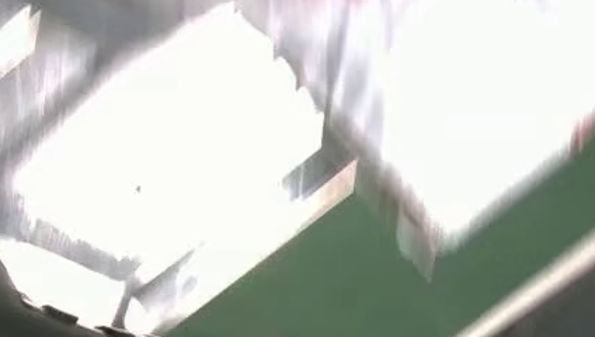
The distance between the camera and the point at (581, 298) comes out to 2631 mm.
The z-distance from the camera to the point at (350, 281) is 501 mm.
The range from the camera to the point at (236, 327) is 478 mm.
